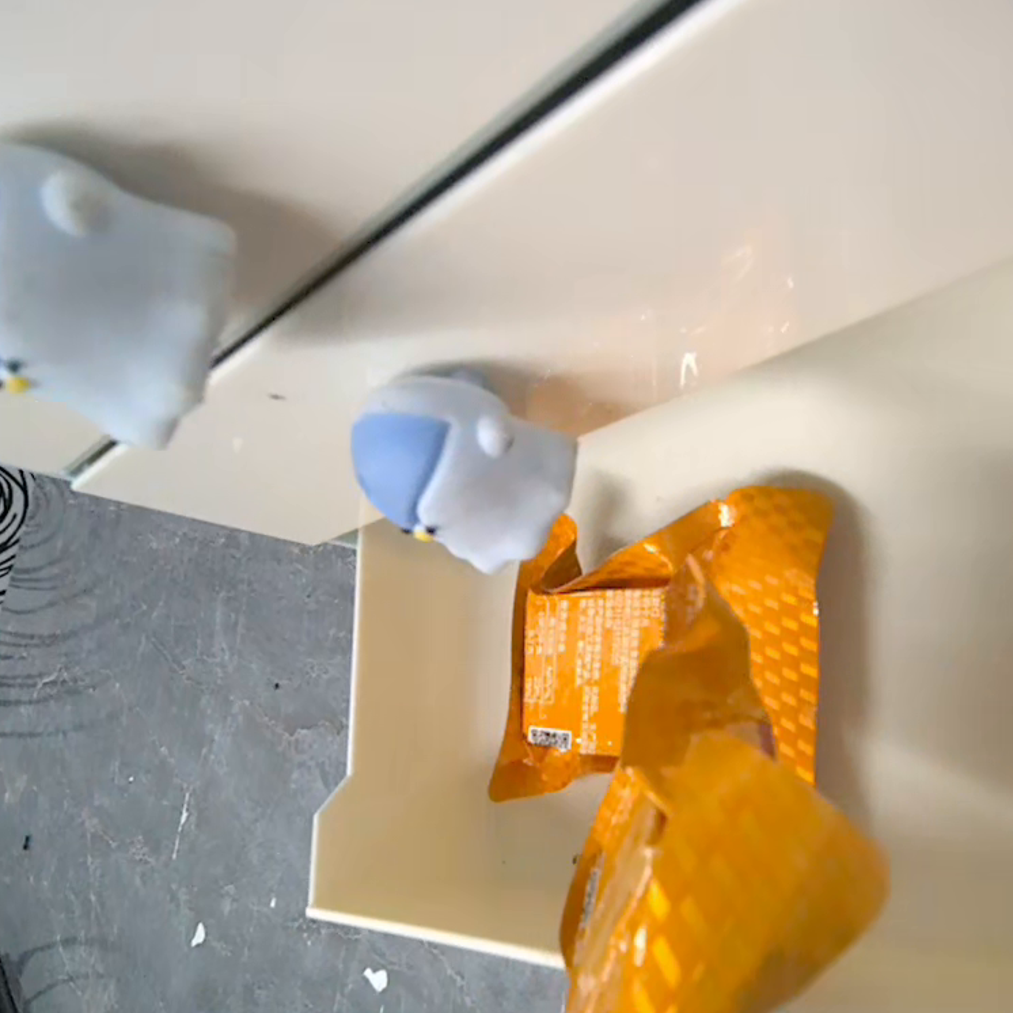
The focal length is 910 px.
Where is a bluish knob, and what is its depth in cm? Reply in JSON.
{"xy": [46, 291], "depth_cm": 8.6}
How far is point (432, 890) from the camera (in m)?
0.204
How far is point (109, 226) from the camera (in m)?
0.088
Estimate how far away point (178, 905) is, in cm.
35.7
